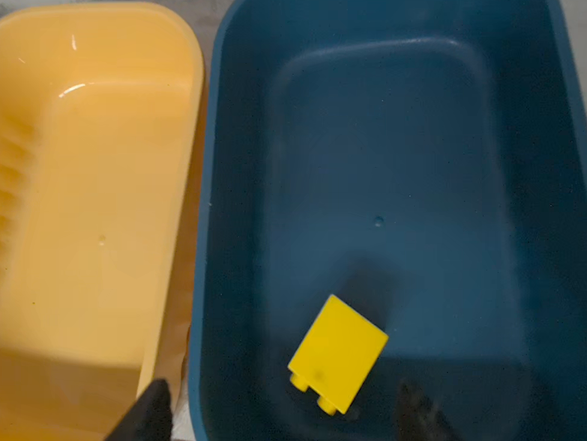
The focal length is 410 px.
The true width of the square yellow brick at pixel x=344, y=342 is 3.2 centimetres.
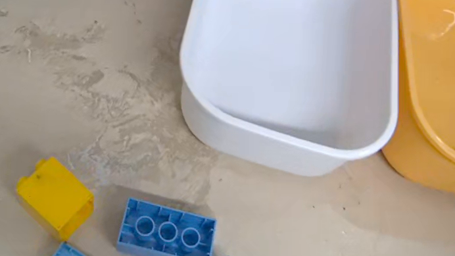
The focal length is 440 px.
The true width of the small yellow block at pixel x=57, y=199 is 4.4 centimetres.
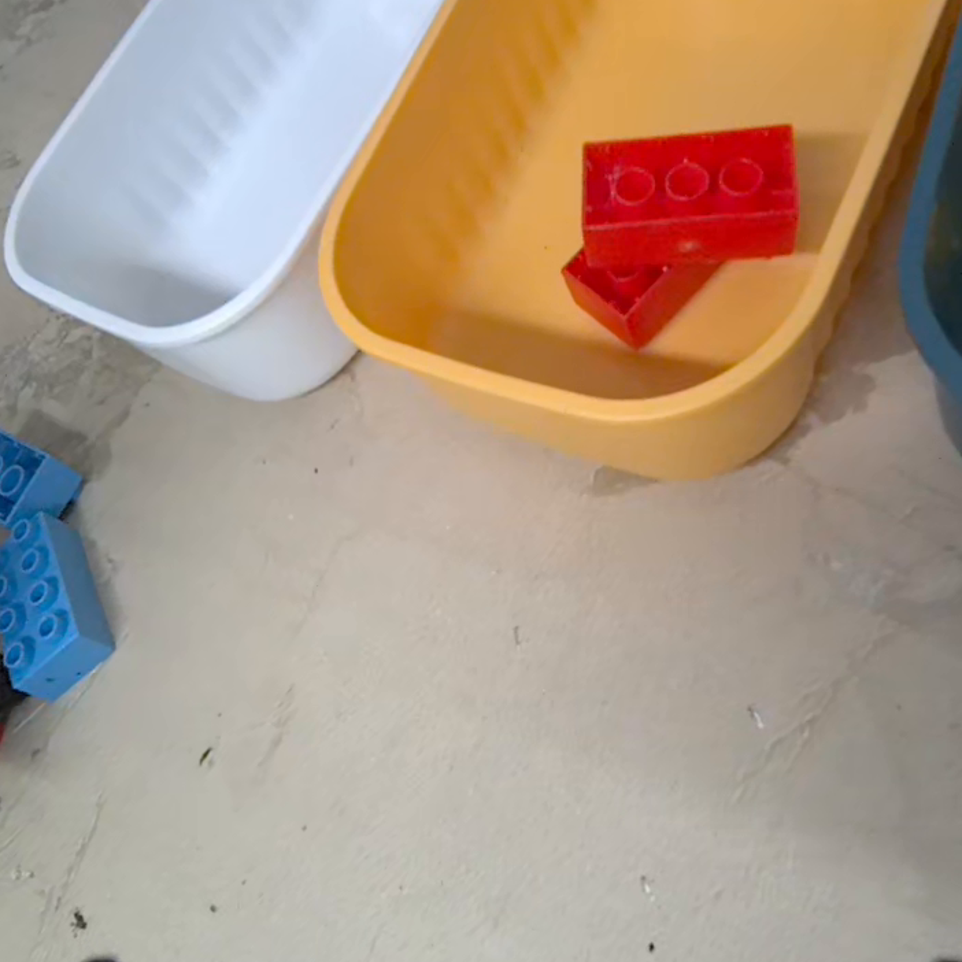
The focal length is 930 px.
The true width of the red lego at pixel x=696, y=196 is 3.8 centimetres.
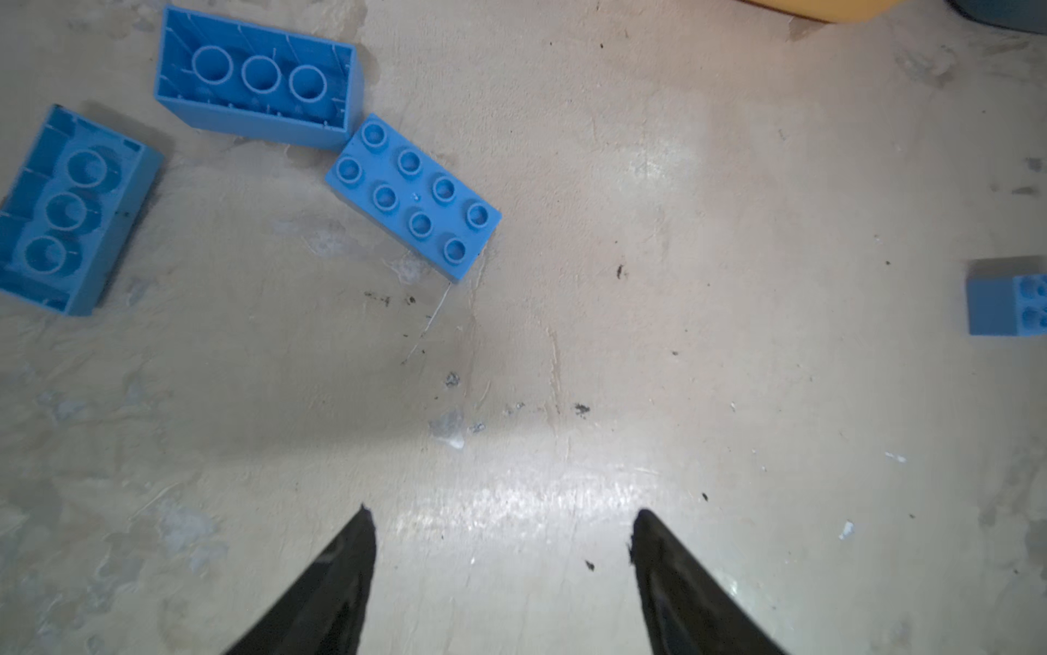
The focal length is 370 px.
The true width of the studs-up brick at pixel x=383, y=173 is 3.3 centimetres.
